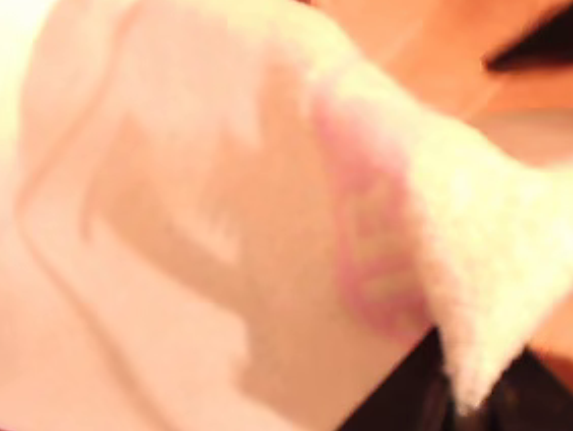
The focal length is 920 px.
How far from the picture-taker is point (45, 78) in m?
0.342

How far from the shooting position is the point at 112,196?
33.9 cm

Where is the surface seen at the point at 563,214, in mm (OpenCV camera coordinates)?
(42, 0, 137)

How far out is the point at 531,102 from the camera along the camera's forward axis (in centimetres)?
41.7

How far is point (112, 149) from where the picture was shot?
1.123ft

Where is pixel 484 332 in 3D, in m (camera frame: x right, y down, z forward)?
(0.025, 0.015, 0.116)

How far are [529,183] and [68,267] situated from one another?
22.8 centimetres

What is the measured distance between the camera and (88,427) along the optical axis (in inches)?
12.70

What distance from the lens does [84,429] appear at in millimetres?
322

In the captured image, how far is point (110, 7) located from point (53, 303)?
107mm

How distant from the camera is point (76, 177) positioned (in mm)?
341

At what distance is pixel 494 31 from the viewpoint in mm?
415

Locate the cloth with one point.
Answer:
(181, 224)
